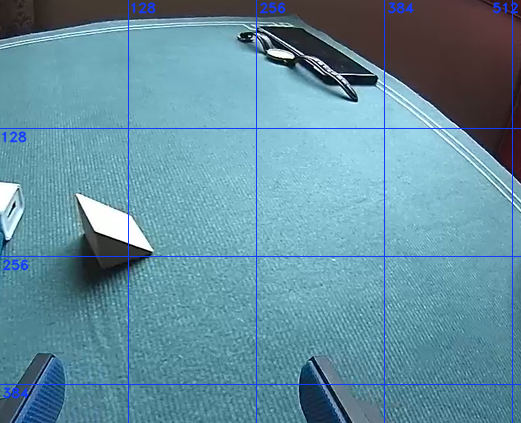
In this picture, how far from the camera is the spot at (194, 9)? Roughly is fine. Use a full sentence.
The range from the camera to the spot at (194, 9) is 73 cm.
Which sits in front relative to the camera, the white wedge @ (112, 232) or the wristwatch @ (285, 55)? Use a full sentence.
In this photo, of the white wedge @ (112, 232) and the wristwatch @ (285, 55), the one closer to the camera is the white wedge.
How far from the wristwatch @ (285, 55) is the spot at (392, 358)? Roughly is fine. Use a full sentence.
In the real scene, the spot at (392, 358) and the wristwatch @ (285, 55) are separated by 35 cm, point to point.
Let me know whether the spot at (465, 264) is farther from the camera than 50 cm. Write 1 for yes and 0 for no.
0
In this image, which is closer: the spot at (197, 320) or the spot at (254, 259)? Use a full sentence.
Between the spot at (197, 320) and the spot at (254, 259), the one that comes first in depth is the spot at (197, 320).
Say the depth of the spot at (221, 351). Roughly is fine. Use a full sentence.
The distance from the camera to the spot at (221, 351) is 16 cm.
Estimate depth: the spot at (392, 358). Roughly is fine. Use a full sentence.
The depth at the spot at (392, 358) is 18 cm.
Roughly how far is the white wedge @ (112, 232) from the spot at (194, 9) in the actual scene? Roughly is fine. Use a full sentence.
Between the white wedge @ (112, 232) and the spot at (194, 9), the distance is 69 cm.
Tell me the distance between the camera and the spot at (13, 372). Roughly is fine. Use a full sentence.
Along the camera's viewing axis, the spot at (13, 372) is 13 cm out.
